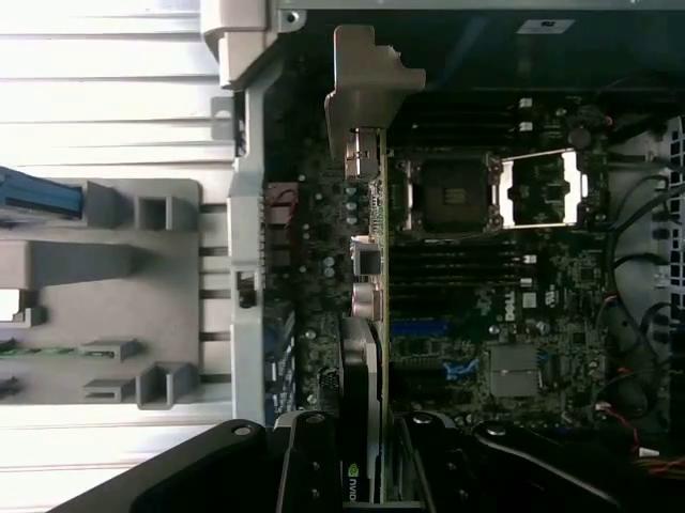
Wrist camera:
What's the z-distance of point (290, 41) from the camera? about 0.233 m
What's the z-distance of point (600, 470) from the camera? about 0.083 m
What's the z-distance of point (577, 257) from the camera? about 0.381 m
What's the z-distance of point (452, 387) from the camera? about 0.380 m
What's the z-distance of point (625, 364) from the camera? about 0.384 m
What's the z-distance of point (230, 385) from the camera? about 0.392 m
I'd like the distance from the camera to point (234, 230). about 0.223 m
